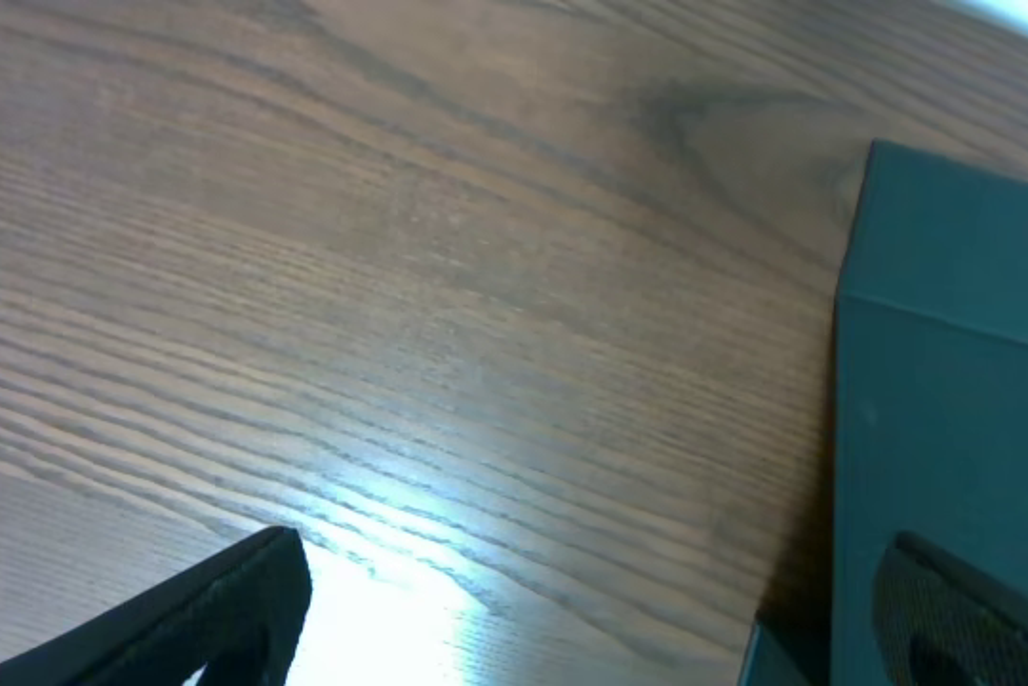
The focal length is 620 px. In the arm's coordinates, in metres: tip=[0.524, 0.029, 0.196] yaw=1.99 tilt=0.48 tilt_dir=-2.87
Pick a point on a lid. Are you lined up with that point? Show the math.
Lid: pixel (1019, 383)
Where the gripper would land: (549, 421)
Offset right in the image ≈ 0.227 m
Offset up in the image ≈ 0.021 m
Image right, in the arm's axes = (cos(yaw), sin(yaw)) = (cos(1.99), sin(1.99)) = (-0.407, 0.913)
Image up, in the arm's axes = (-sin(yaw), cos(yaw)) = (-0.913, -0.407)
Move = offset right × image right + offset up × image up = 0.227 × (-0.407, 0.913) + 0.021 × (-0.913, -0.407) = (-0.112, 0.199) m
New position = tip + move = (0.524, 0.029) + (-0.112, 0.199) = (0.412, 0.228) m
Length of the move = √((-0.112)² + 0.199²) = 0.228 m
Lined up (within 0.02 m)? 0.228 ≥ 0.02, so no
